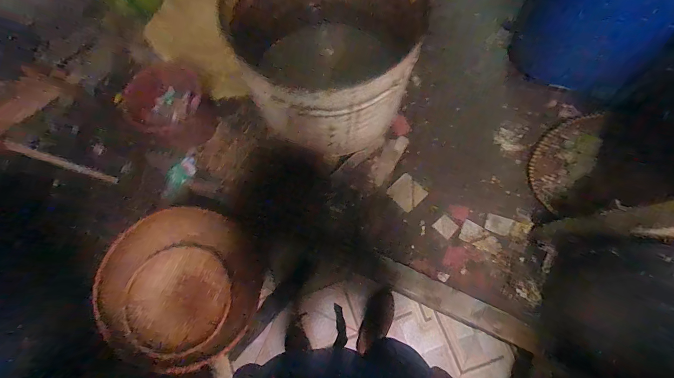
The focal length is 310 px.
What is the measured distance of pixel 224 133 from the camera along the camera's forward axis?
1321mm

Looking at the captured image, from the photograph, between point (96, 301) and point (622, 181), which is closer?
point (96, 301)

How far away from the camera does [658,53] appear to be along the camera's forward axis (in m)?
1.10

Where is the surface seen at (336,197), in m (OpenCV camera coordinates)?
(-0.001, 0.037, 1.330)

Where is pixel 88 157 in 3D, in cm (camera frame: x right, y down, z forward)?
(-90.0, -11.3, 110.6)

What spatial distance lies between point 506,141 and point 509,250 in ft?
1.64

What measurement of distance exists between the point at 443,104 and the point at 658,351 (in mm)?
1162

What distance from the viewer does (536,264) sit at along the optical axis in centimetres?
120.5

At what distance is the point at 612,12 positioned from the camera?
46.36 inches

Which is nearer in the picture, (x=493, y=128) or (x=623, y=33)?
(x=623, y=33)

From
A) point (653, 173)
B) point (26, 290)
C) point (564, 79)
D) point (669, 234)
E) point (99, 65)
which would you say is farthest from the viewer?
point (564, 79)

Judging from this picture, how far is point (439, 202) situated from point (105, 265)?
4.159 ft

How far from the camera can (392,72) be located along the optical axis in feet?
2.56

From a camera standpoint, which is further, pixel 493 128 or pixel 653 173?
pixel 493 128

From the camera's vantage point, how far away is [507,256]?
1.24 meters

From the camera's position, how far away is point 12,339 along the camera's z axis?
80.9 centimetres

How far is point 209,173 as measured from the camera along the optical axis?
1346 millimetres

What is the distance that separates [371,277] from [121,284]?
93.0 centimetres

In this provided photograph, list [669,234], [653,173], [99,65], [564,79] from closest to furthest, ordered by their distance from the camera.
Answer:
[669,234]
[99,65]
[653,173]
[564,79]

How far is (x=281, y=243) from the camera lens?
53.14 inches

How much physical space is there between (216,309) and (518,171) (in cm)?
137.1

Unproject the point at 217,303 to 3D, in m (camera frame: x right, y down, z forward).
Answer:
(-0.443, 0.425, 1.129)

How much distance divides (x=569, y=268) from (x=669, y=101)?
68.8 centimetres
